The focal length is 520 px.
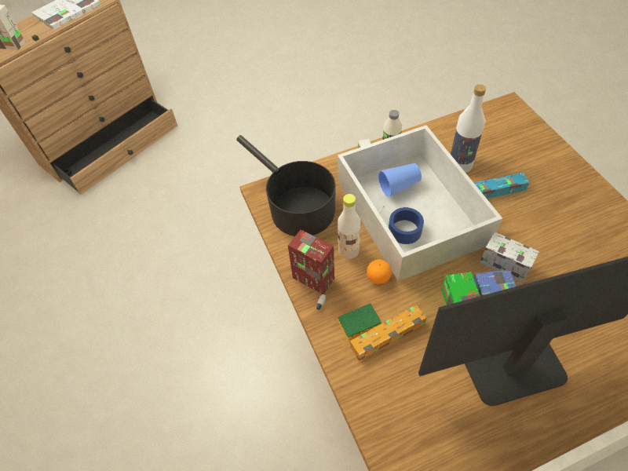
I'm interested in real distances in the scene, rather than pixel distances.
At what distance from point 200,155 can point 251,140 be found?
0.283 metres

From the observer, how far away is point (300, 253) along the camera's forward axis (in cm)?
130.3

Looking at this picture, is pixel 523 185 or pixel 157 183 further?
pixel 157 183

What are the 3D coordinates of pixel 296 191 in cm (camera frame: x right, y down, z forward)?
(-5.5, -13.9, 162.2)

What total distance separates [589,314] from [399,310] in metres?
0.447

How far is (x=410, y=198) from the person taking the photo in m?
1.585

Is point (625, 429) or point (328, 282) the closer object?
point (625, 429)

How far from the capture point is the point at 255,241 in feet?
7.944

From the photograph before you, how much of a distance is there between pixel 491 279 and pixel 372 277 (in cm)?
30.8

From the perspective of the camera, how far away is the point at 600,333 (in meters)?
1.305

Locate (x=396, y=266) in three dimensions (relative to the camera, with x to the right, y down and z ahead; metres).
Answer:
(0.220, 0.083, 1.393)

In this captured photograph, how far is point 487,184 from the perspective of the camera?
1.558m

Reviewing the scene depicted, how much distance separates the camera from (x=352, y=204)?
1.299m

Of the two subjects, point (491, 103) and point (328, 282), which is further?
point (491, 103)

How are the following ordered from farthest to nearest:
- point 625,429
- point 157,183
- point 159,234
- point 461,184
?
point 157,183
point 159,234
point 461,184
point 625,429

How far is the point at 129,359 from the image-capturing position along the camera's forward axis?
210.7 centimetres

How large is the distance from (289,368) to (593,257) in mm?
1162

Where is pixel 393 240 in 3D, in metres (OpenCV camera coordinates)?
(0.208, 0.013, 1.354)

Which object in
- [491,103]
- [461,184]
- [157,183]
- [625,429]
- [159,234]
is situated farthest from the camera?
[157,183]

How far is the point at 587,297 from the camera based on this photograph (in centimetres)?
104.0

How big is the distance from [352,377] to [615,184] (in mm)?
1952

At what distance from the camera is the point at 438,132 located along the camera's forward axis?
175.0 cm

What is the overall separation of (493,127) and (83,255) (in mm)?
1864
